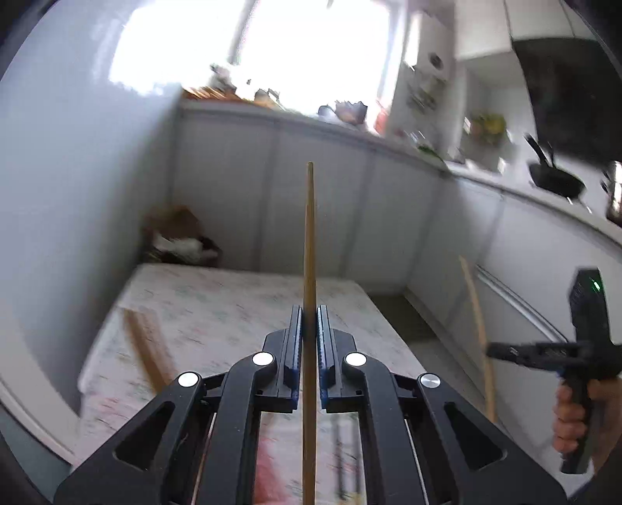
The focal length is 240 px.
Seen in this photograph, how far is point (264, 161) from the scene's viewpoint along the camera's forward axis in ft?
2.783

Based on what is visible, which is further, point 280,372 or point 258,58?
point 258,58

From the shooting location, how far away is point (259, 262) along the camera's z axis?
1.017 meters

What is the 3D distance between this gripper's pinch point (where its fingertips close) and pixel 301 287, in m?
0.447

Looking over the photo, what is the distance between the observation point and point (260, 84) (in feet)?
3.845

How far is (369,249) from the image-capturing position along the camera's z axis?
1.102 m

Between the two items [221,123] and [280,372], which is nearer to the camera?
[280,372]

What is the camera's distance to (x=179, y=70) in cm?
54.3

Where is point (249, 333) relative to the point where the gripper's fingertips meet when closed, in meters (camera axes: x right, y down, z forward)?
(-0.109, 0.106, 0.272)

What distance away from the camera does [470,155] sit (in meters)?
1.196

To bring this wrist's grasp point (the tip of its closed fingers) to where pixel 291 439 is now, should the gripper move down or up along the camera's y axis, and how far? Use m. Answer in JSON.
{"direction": "down", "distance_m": 0.200}

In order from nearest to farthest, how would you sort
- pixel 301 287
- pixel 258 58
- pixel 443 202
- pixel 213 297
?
pixel 213 297 < pixel 301 287 < pixel 443 202 < pixel 258 58

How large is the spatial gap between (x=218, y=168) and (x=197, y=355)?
2.361 ft

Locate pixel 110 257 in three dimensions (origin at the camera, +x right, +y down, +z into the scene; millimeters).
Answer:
(-502, 7, 447)

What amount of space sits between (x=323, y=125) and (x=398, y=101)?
0.918 m

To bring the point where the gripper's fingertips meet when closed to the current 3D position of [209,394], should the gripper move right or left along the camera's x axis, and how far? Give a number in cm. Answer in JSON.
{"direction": "left", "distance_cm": 3.2}

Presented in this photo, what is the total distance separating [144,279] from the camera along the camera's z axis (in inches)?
17.42

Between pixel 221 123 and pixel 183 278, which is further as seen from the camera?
pixel 221 123

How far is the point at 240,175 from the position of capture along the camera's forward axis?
852 millimetres

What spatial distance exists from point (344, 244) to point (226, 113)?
2.414 ft

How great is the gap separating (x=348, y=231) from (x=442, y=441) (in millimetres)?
1018

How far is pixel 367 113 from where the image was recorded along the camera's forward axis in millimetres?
1346

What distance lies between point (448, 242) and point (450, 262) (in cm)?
9.2

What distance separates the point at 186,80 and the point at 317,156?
621 mm

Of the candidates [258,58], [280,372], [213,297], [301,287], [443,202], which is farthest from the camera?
[258,58]

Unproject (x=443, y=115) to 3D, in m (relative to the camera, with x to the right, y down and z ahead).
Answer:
(0.925, -0.966, 1.278)

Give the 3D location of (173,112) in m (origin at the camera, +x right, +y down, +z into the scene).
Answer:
(-0.494, -0.509, 0.645)
